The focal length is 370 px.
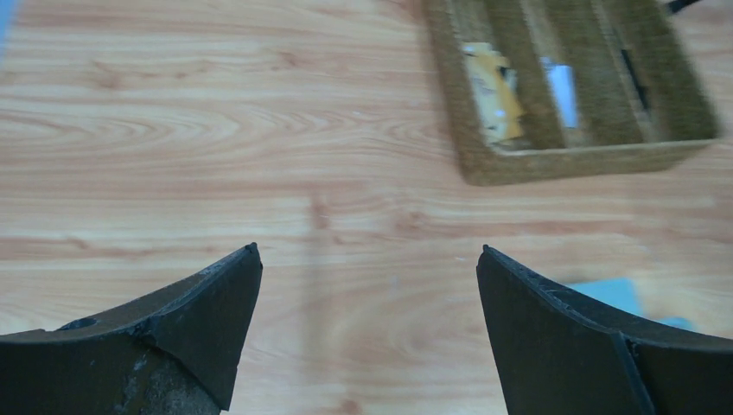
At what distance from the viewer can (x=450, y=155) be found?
0.391 meters

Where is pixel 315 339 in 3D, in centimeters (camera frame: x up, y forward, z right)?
(-10.9, 31.8, -5.0)

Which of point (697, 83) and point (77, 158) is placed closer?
point (77, 158)

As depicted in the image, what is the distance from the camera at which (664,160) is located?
0.380 metres

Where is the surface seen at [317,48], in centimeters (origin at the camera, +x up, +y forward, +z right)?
(18.3, 41.9, -6.3)

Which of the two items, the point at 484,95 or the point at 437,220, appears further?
the point at 484,95

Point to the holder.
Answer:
[608, 295]

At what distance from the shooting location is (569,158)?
345 millimetres

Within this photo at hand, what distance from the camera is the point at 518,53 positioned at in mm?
411

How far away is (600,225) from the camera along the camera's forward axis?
381 millimetres

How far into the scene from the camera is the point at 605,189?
396 mm

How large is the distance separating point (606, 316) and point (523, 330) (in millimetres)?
27

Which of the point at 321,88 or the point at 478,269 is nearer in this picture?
the point at 478,269

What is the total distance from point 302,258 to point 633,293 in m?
0.287

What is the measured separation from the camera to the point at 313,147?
0.378m

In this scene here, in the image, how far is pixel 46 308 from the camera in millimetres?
305

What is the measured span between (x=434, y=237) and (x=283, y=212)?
0.478ft

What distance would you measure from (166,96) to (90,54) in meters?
0.096
